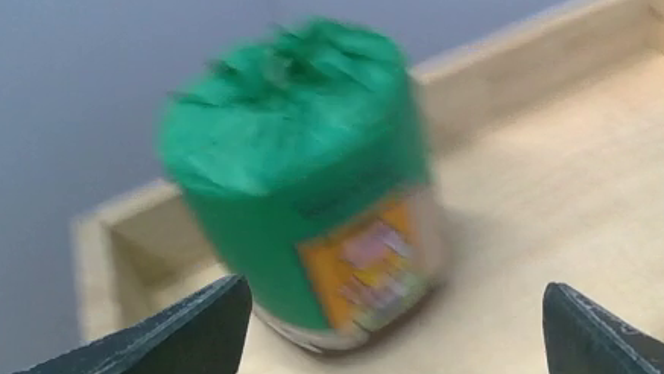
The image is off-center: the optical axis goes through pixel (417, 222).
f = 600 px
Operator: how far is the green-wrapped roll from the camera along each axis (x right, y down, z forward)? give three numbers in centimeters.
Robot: [-4.2, -1.5, 21.2]
